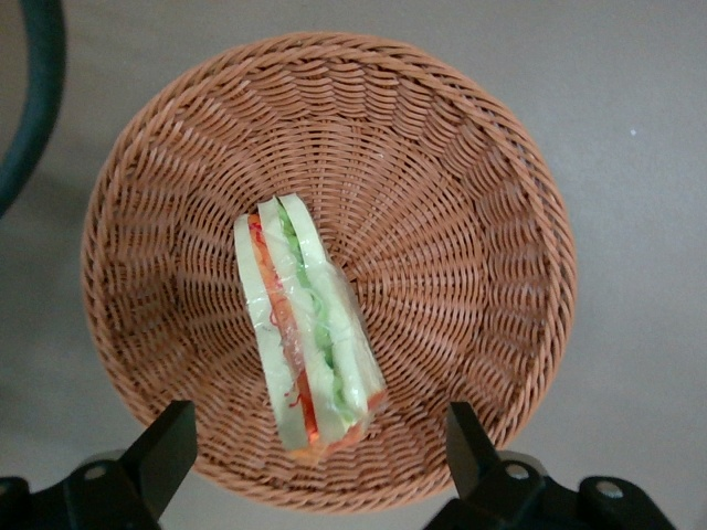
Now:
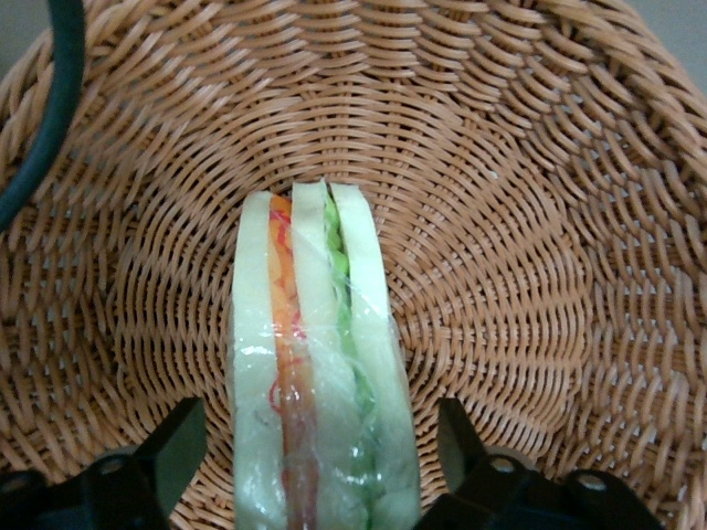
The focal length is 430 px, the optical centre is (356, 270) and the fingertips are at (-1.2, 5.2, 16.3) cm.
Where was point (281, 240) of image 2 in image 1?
[258, 239]
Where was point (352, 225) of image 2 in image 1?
[296, 218]
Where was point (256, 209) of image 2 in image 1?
[241, 225]
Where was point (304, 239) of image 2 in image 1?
[270, 235]
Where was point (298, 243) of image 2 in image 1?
[268, 238]
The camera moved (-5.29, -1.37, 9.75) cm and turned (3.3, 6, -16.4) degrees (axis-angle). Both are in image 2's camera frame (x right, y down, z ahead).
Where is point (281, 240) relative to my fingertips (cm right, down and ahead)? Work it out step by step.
In image 1: (258, 239)
Lens distortion: small
Without the rotation = (258, 239) rotated by (-3.3, -6, 16.4) degrees = (220, 229)
Shift in x = 220 - 281 = -61 px
Pixels from centre = 220 - 356 = -136 px
Depth = (focal length * move right - pixels from centre * move ahead) / shift = (430 * (-5.29) - (-136) * 9.75) / (-61) = (-2274.7 - (-1326)) / (-61) = -948.7 / (-61) = 15.6 cm
Right of the camera = (x - centre x) * depth / focal length = (281 - 356) * 15.6 / 430 = -2.7 cm
Down from the camera = (y - centre y) * depth / focal length = (240 - 270) * 15.6 / 430 = -1.1 cm
Offset = (right, down, depth) - fingertips = (-2.7, -1.1, 15.6) - (-1.2, 5.2, 16.3) = (-1.5, -6.3, -0.7) cm
Between the fingers? no
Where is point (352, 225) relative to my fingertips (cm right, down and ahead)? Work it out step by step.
In image 1: (296, 218)
Lens distortion: small
Without the rotation = (296, 218) rotated by (-3.3, -6, 16.4) degrees = (264, 221)
Shift in x = 264 - 352 = -88 px
Pixels from centre = 264 - 356 = -92 px
Depth = (focal length * move right - pixels from centre * move ahead) / shift = (430 * (-5.29) - (-92) * 9.75) / (-88) = (-2274.7 - (-897)) / (-88) = -1377.7 / (-88) = 15.7 cm
Right of the camera = (x - centre x) * depth / focal length = (352 - 356) * 15.7 / 430 = -0.1 cm
Down from the camera = (y - centre y) * depth / focal length = (225 - 270) * 15.7 / 430 = -1.6 cm
Offset = (right, down, depth) - fingertips = (-0.1, -1.6, 15.7) - (-1.2, 5.2, 16.3) = (1.1, -6.8, -0.6) cm
Between the fingers? no
